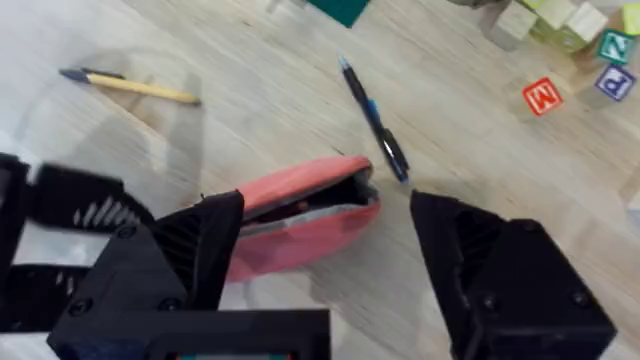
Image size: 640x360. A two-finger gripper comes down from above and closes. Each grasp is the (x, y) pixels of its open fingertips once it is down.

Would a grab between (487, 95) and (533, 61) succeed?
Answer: No

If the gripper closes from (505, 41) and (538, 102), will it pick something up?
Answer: No

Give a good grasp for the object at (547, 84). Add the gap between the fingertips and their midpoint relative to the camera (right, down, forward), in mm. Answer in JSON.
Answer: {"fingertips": [[519, 83], [540, 121]], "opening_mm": 43, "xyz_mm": [205, -73, 365]}

